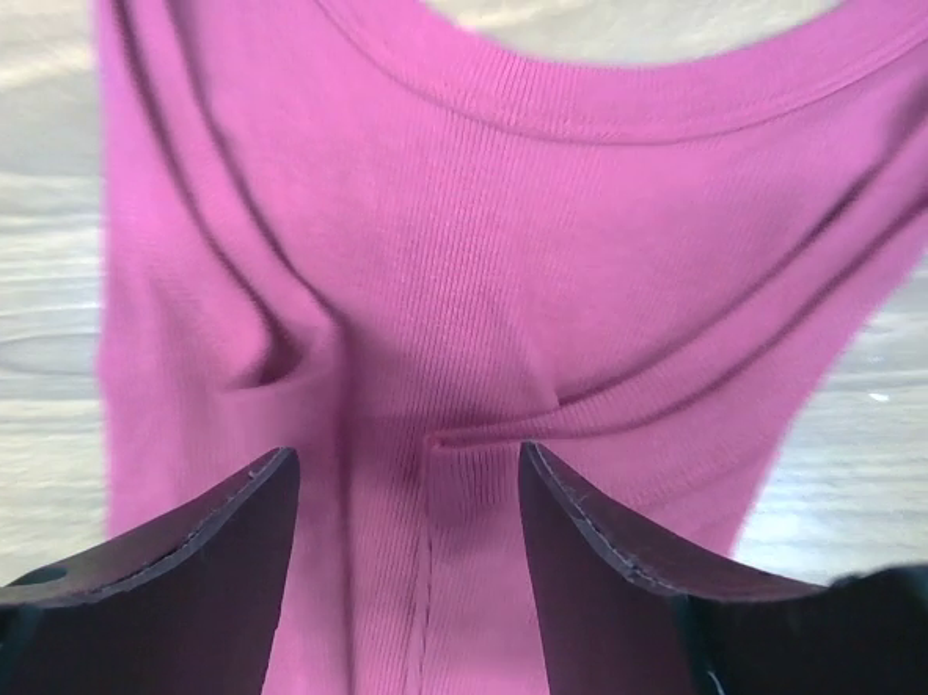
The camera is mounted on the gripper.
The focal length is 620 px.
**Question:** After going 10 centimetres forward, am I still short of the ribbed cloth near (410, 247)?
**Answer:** No.

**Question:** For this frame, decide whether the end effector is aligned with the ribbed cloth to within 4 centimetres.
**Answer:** Yes.

